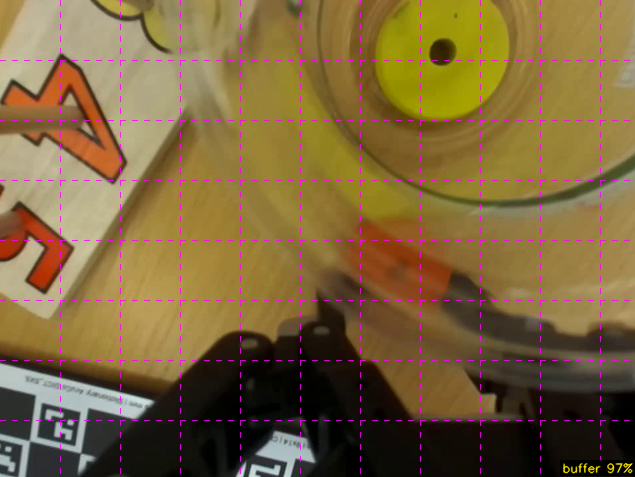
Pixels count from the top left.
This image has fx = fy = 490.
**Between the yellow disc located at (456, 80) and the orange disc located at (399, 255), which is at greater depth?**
the orange disc

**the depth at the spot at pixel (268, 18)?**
14.4 cm

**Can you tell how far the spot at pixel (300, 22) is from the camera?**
14.4 cm

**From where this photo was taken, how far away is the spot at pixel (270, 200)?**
16.1 cm

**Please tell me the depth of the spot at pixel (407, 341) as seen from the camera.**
17.1 cm

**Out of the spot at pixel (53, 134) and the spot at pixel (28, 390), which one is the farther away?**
the spot at pixel (28, 390)

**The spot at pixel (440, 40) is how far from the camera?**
13.9 cm

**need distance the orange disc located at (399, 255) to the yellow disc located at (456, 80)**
5.8 cm

